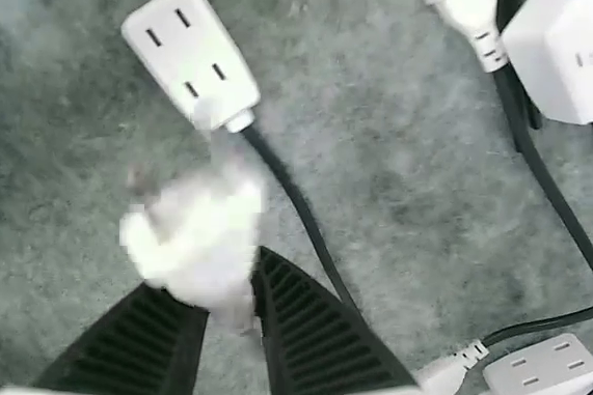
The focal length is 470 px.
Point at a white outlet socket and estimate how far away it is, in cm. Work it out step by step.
Pixel: (191, 54)
Endpoints: (161, 88), (232, 40)
Size in the image = √((232 - 161)² + (88 - 40)²) = 86 px
Real size ≈ 3.0 cm
Distance from the camera = focal length × real size / size in the image = 470 × 3.0 / 86 = 16.4 cm
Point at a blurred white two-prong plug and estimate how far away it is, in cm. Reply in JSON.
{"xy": [193, 227], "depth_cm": 10.5}
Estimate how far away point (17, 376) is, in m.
0.233
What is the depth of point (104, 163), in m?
0.195
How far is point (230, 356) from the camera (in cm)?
23.1
